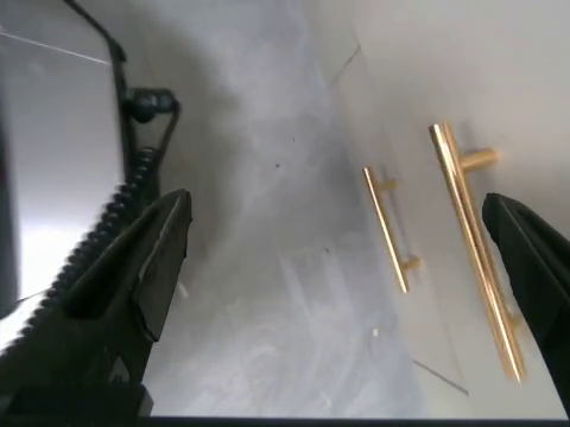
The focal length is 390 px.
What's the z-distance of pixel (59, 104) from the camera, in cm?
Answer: 36.6
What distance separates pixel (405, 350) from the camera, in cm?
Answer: 65.4
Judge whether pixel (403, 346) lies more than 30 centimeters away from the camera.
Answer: Yes
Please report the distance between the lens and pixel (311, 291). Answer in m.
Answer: 0.642
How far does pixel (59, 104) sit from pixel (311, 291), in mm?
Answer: 433
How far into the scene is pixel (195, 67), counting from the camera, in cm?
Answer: 64.4
